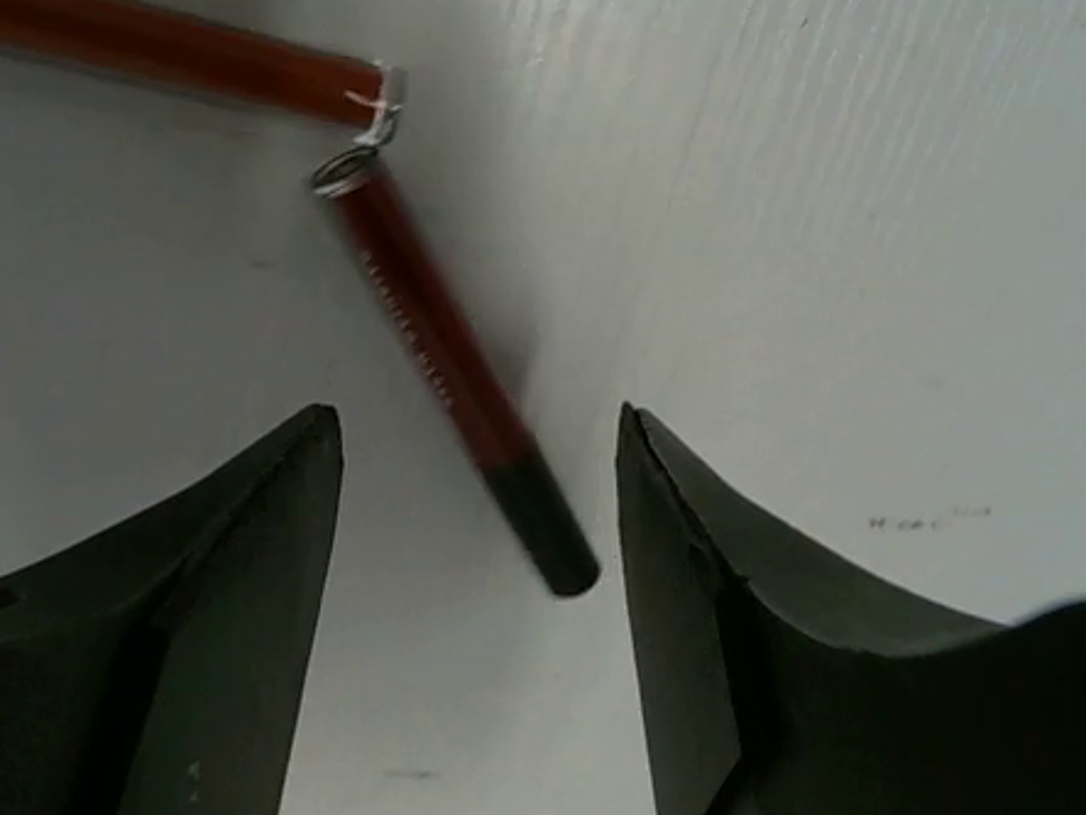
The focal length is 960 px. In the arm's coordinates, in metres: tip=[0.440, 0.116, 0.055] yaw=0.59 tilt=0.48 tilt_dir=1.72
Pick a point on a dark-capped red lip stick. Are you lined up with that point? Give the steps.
Dark-capped red lip stick: at (355, 184)
Spot straight below the gripper: (449, 339)
Offset right in the picture ≈ -0.015 m
Offset up in the picture ≈ 0.029 m
Picture right, in the arm's axes = (cos(yaw), sin(yaw)) = (cos(0.59), sin(0.59)) = (0.831, 0.556)
Picture up, in the arm's axes = (-sin(yaw), cos(yaw)) = (-0.556, 0.831)
Move = offset right * picture right + offset up * picture up = -0.015 * (0.831, 0.556) + 0.029 * (-0.556, 0.831) = (-0.029, 0.016) m
Goal = tip + move = (0.440, 0.116) + (-0.029, 0.016) = (0.411, 0.132) m
Length of the move = sqrt((-0.029)^2 + 0.016^2) = 0.033 m
Lined up (within 0.02 m)? 0.033 >= 0.02, so no
